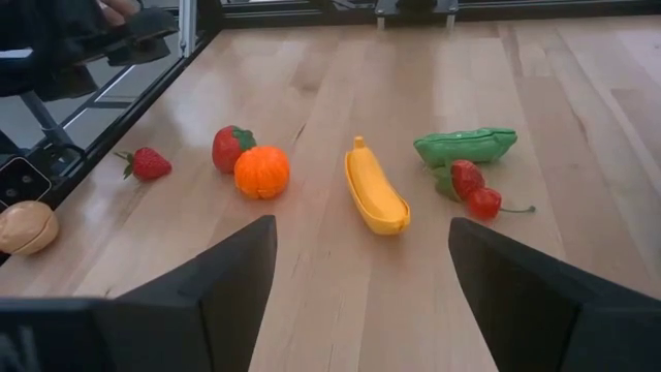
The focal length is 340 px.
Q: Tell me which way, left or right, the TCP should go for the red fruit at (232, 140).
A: Left, as far as I can tell.
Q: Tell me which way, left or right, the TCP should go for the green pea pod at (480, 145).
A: Right, as far as I can tell.
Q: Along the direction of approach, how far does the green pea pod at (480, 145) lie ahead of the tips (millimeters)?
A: About 203 mm along the axis.
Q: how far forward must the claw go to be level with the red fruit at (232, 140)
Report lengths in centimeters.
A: The red fruit at (232, 140) is 22.9 cm ahead.
